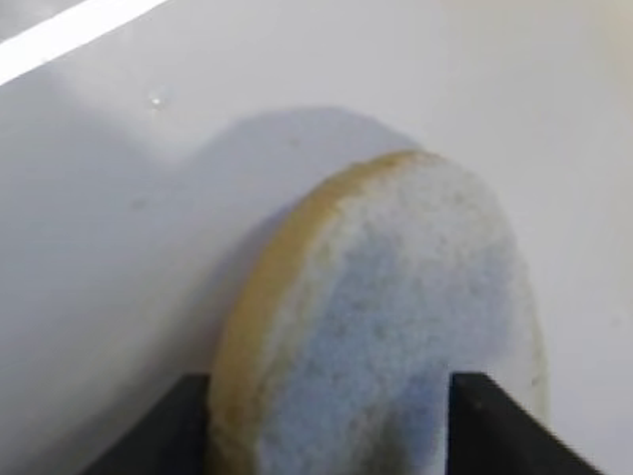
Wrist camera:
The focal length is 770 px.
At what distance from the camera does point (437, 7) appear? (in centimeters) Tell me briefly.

Point (437, 7) sits 16.7 centimeters from the camera.

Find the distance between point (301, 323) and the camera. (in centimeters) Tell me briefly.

From the viewpoint of this photo, point (301, 323) is 11.7 centimeters away.

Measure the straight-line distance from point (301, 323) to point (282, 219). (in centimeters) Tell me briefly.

Point (282, 219) lies at a distance from point (301, 323) of about 4.1 centimeters.

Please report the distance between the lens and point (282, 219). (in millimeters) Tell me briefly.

From the lens, point (282, 219) is about 154 millimeters away.

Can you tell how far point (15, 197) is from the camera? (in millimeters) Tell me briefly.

Point (15, 197) appears at a camera distance of 136 millimeters.

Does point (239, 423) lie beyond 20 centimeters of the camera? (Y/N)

N

